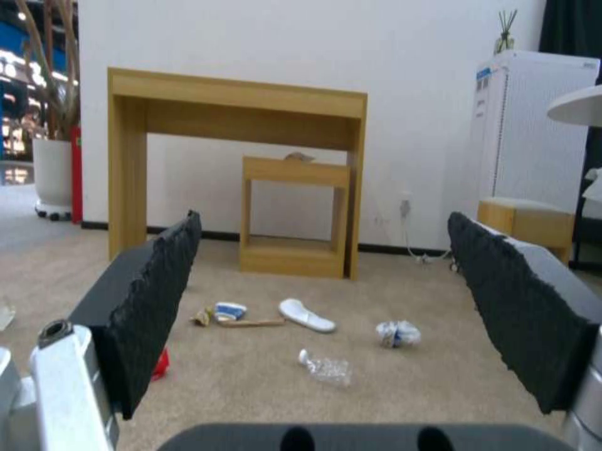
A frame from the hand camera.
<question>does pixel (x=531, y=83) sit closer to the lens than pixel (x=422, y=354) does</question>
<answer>no</answer>
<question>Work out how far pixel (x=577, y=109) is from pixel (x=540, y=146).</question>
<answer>approx. 0.51 m</answer>
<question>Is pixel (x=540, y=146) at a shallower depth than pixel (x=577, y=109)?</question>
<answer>no</answer>
